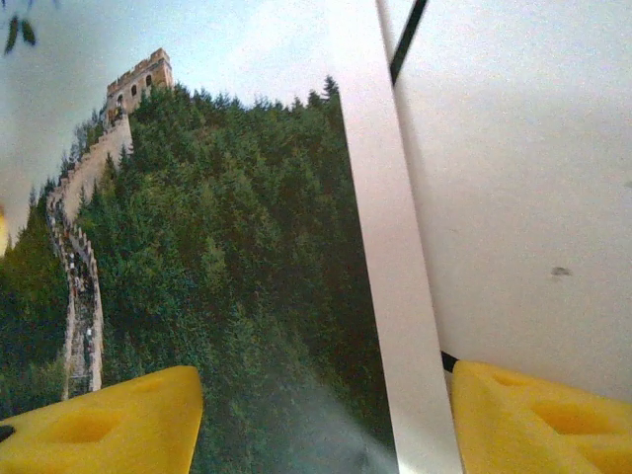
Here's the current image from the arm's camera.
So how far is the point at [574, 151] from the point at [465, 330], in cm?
Approximately 4.7 cm.
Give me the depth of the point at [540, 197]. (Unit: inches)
Approximately 3.5 in.
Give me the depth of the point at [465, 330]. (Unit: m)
Approximately 0.094 m.
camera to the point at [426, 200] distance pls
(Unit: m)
Approximately 0.101 m.
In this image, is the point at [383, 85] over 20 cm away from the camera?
No.
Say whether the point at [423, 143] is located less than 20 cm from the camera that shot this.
Yes.
